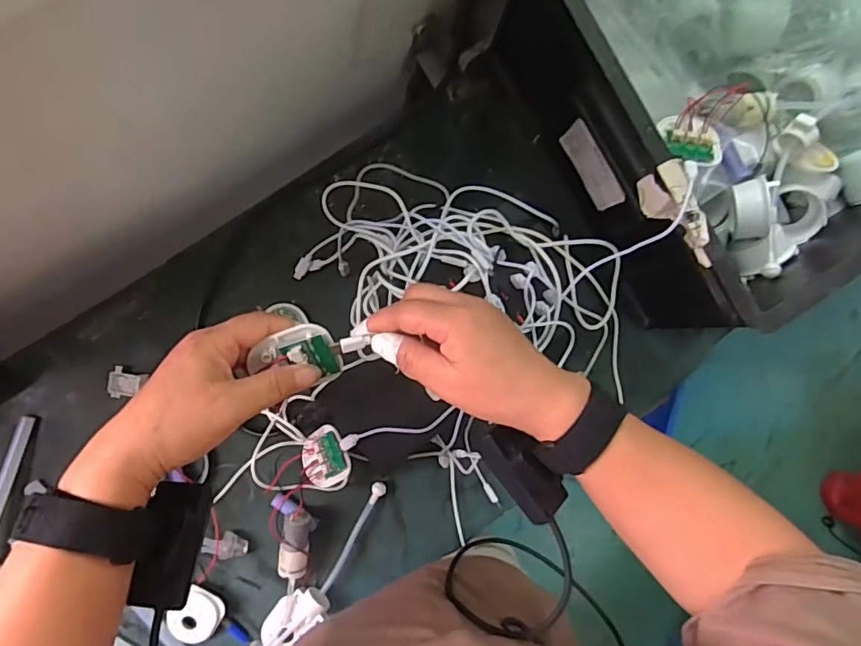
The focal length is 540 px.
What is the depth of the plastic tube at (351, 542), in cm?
53.0
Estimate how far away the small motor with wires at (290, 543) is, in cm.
51.3
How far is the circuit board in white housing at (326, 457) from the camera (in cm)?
47.7
